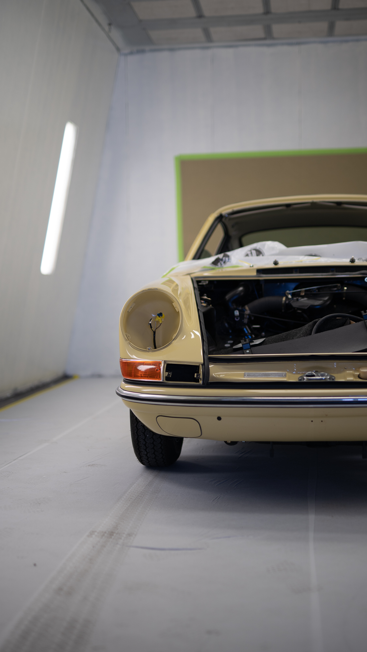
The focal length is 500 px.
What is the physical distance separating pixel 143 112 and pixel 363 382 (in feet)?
18.8

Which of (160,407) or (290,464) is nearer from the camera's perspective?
(160,407)

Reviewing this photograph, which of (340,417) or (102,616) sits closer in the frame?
(102,616)

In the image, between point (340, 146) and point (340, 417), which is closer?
point (340, 417)

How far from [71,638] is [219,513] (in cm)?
90

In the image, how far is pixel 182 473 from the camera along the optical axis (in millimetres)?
2623

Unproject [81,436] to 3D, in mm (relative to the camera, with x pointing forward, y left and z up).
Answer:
(3482, 707, -765)

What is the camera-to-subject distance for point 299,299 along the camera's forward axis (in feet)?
8.93

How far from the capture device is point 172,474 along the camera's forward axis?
2604 millimetres

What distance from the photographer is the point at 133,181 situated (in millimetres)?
6695

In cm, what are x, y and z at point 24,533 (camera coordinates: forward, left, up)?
(194, 61, -80)

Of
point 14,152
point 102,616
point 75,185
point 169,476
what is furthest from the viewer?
point 75,185

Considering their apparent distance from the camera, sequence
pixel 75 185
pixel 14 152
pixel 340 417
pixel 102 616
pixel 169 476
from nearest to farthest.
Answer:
1. pixel 102 616
2. pixel 340 417
3. pixel 169 476
4. pixel 14 152
5. pixel 75 185

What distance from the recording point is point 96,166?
6.56 meters

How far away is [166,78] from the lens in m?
6.59

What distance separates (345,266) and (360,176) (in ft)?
15.0

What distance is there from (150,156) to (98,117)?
2.68 ft

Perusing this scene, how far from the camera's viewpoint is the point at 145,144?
6.66 metres

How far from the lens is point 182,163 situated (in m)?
6.62

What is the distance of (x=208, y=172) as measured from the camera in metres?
6.58

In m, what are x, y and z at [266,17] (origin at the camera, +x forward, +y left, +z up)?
(5.84, -0.96, 3.59)

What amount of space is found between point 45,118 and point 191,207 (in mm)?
2348

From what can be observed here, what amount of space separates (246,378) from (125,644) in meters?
1.06
